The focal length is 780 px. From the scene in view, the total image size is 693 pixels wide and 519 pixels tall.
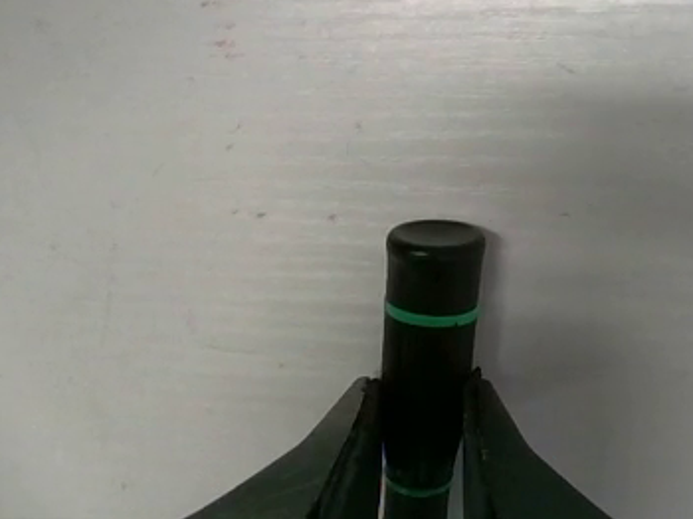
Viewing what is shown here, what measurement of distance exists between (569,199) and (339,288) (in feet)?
0.152

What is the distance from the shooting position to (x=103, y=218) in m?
0.160

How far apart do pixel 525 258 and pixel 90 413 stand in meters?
0.099

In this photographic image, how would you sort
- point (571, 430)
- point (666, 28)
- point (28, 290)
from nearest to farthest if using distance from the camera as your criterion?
point (666, 28) → point (571, 430) → point (28, 290)

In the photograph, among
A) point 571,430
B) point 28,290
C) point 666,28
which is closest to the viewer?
point 666,28

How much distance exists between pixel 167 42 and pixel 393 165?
46 millimetres

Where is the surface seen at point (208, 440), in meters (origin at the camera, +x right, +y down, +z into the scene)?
(-0.029, 0.038, 0.167)

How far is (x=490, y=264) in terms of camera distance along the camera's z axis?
14.1 centimetres

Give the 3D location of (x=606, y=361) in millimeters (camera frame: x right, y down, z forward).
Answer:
(49, 19, 139)

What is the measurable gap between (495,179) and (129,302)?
78 millimetres

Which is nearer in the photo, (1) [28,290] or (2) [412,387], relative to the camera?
(2) [412,387]

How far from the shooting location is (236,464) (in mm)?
167

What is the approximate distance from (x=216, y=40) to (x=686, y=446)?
0.376ft

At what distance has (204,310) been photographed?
0.523 feet

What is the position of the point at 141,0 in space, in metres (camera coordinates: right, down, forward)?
(-0.036, -0.046, 0.147)

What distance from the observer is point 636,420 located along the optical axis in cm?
14.1

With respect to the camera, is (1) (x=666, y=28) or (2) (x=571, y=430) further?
(2) (x=571, y=430)

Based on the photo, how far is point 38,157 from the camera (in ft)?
0.527

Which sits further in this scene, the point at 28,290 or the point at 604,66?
the point at 28,290

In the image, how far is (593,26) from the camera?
126 millimetres

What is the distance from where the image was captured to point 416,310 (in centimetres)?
13.3

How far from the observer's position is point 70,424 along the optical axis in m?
0.175

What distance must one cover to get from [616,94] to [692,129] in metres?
0.014
